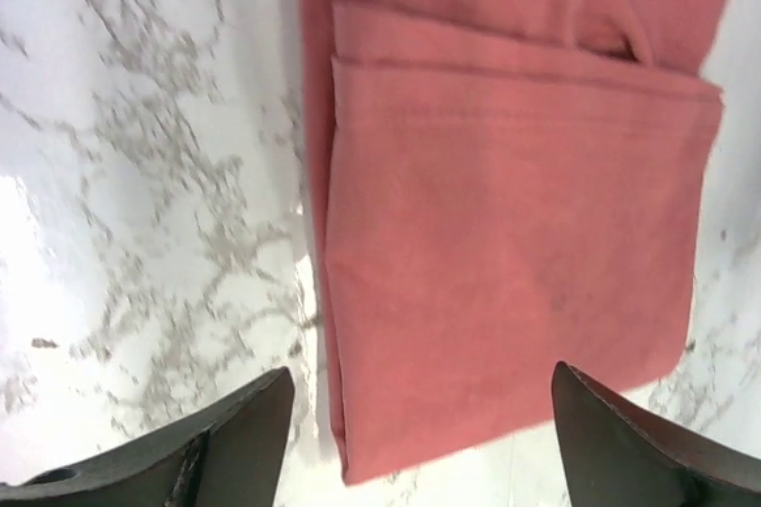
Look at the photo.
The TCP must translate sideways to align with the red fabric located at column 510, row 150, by 1.5 inches to the right.
